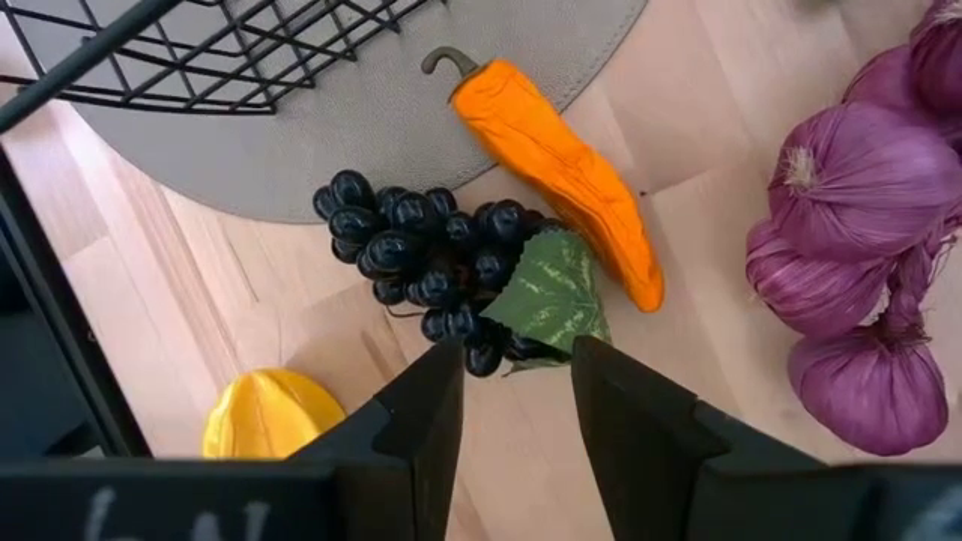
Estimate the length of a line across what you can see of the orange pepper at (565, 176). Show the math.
Real size ≈ 13.4 cm
Endpoints: (443, 47), (661, 277)
Apparent size = √((661 - 443)² + (277 - 47)²) = 317 px
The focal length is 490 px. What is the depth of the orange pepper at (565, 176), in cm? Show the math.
Distance from the camera = focal length × real size / apparent size = 490 × 13.4 / 317 = 20.7 cm
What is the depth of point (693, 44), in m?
0.206
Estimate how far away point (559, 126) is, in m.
0.197
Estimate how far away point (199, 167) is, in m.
0.265
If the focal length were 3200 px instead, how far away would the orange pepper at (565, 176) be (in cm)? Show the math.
Distance from the camera = focal length × real size / apparent size = 3200 × 13.4 / 317 = 135.3 cm
